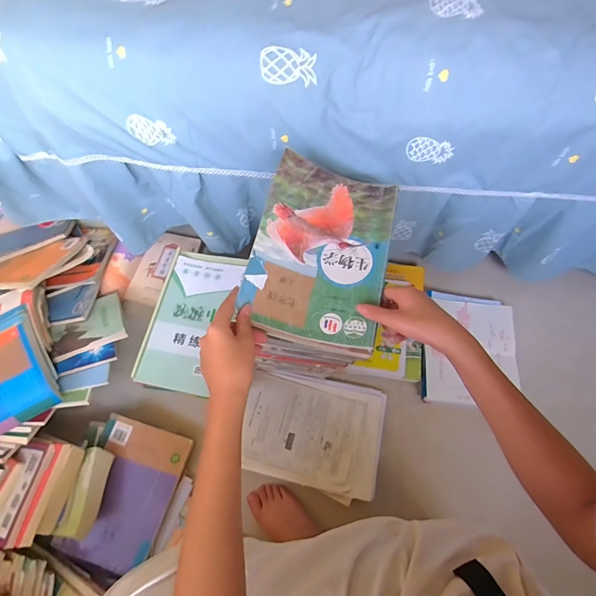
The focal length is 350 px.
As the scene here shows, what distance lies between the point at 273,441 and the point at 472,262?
0.637m

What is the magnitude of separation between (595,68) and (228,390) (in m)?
0.603

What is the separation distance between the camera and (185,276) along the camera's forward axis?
2.550ft

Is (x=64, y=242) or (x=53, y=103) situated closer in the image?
(x=53, y=103)

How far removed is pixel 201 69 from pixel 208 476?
504mm

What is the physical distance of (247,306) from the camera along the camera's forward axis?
43.6cm

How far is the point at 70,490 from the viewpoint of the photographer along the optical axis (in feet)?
2.155

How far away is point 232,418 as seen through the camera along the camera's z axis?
342 mm

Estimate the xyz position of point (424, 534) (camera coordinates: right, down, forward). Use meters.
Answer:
(0.150, 0.282, 0.418)

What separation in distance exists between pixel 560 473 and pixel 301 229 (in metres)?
0.400

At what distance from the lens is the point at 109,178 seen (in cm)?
65.3

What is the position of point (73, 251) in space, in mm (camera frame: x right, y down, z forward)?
(-532, -110, 831)

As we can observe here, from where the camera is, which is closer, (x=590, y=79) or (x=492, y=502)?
(x=590, y=79)

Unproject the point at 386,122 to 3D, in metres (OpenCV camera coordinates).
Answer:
(0.131, -0.258, 0.516)

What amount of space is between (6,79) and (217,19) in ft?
1.054

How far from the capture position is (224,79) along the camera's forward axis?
48.7 centimetres

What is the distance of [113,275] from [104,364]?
25.5 cm

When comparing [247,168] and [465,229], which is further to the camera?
[465,229]

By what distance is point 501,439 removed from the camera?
1.260 feet

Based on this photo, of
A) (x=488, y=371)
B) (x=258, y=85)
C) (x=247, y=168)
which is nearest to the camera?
(x=488, y=371)

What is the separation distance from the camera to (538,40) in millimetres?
466

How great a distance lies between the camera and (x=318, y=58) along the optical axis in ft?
1.558

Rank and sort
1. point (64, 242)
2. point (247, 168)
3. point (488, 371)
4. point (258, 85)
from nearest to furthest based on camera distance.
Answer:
point (488, 371) < point (258, 85) < point (247, 168) < point (64, 242)
